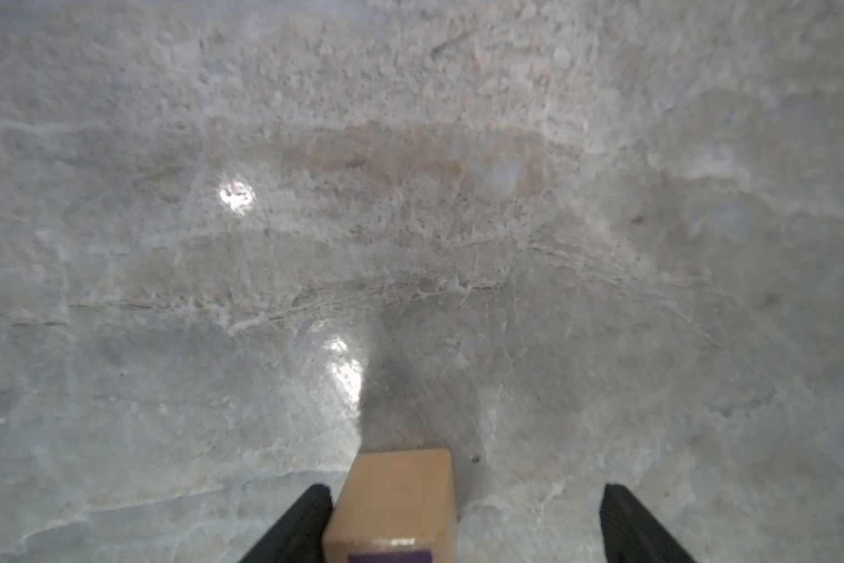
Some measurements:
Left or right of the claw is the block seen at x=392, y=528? left
